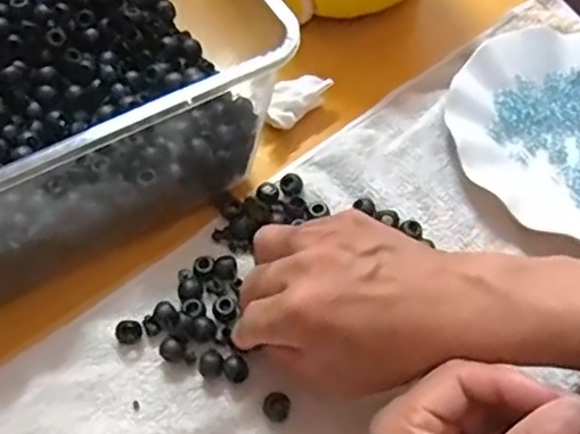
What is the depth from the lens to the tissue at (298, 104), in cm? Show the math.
Opposite edges: (272, 127), (331, 78)
Actual size across the view ~ 5.5 cm
Apparent size = sqrt((331 - 272)**2 + (127 - 78)**2) = 77 px
Focal length ~ 670 px
Distance from the camera = focal length * actual size / apparent size = 670 * 5.5 / 77 = 47.9 cm
